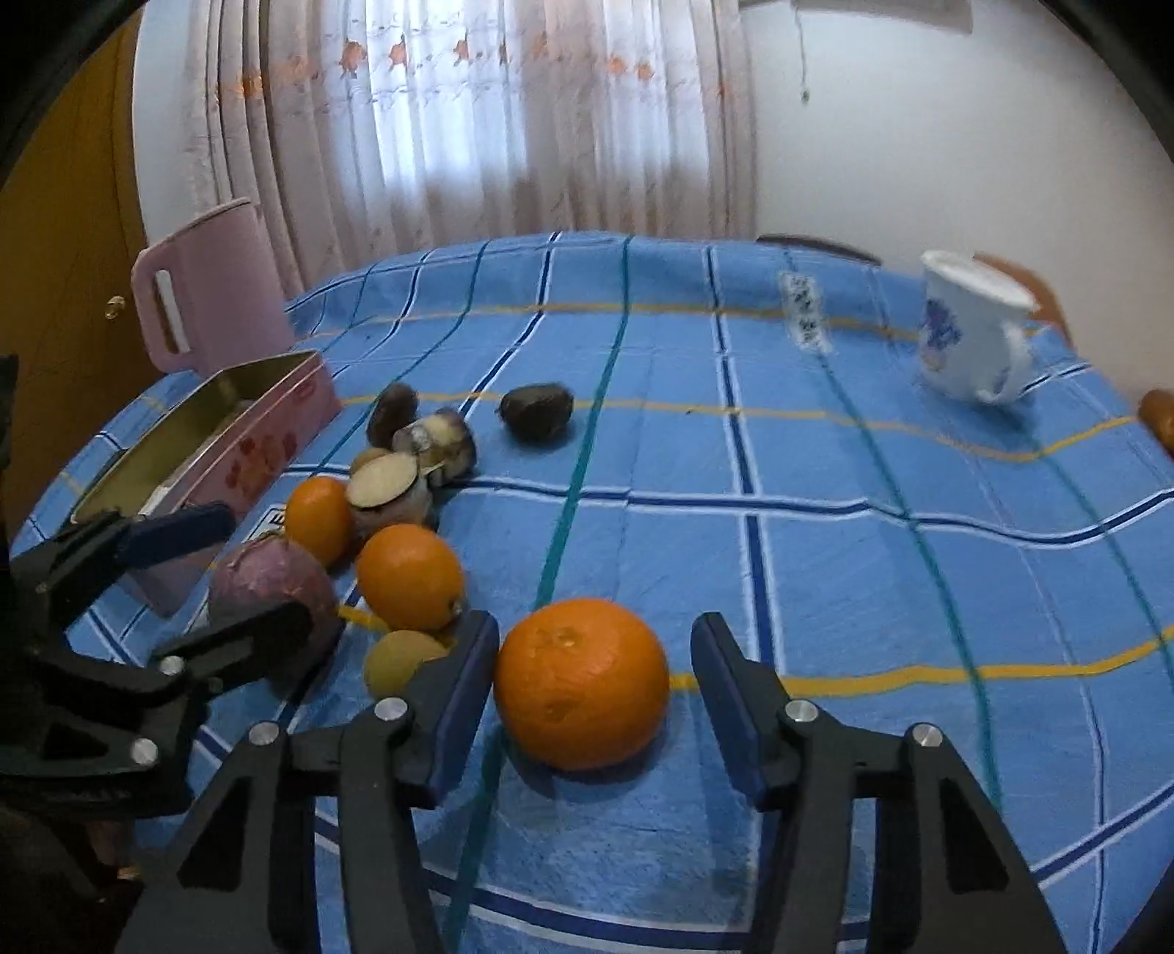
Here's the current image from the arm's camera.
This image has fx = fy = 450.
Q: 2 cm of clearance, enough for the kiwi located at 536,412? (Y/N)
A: N
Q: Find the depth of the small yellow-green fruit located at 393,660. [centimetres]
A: It's about 11.8 cm away.
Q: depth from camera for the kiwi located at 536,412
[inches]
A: Maybe 8.6 in.
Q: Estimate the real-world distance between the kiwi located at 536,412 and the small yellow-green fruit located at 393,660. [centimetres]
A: Roughly 14.0 cm.
